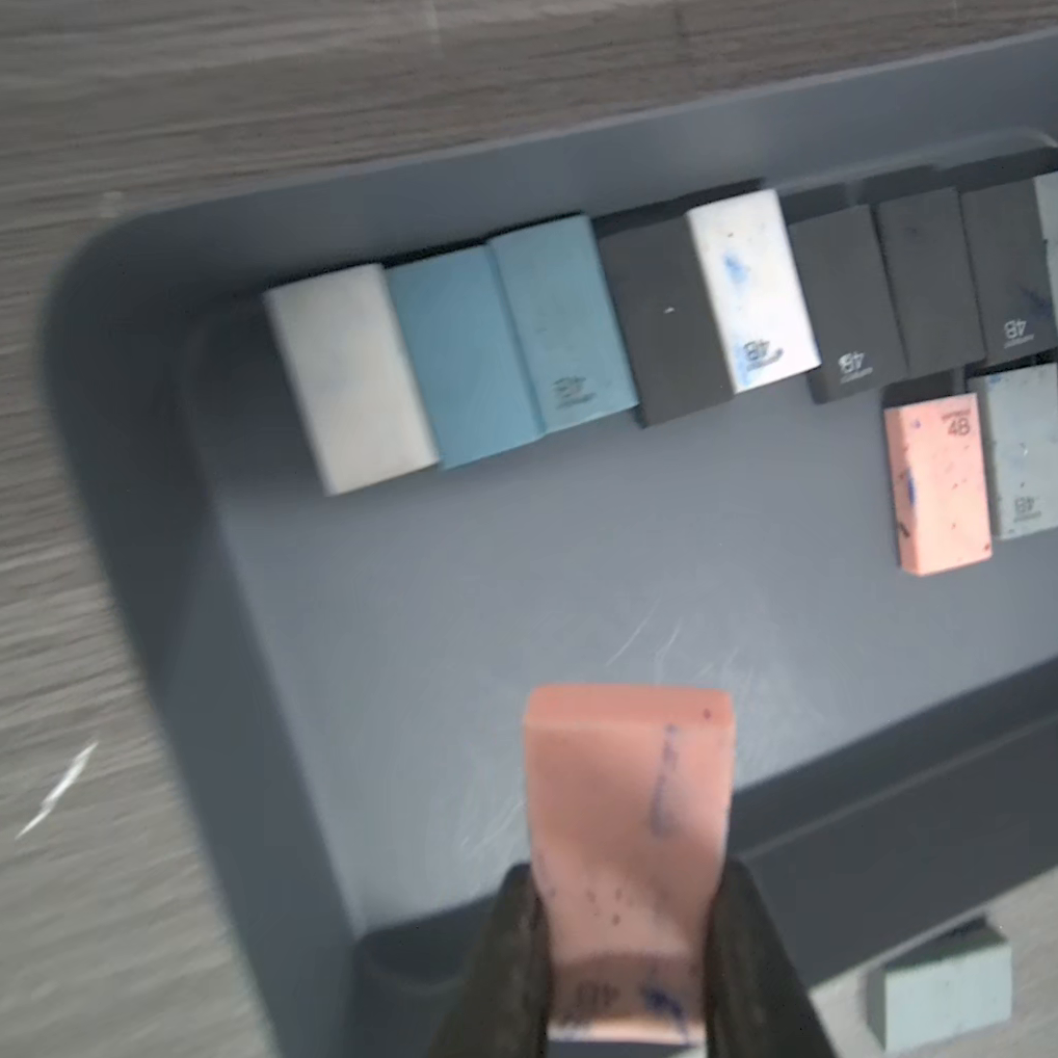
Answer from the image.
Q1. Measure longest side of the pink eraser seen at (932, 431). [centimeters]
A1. Roughly 4.4 cm

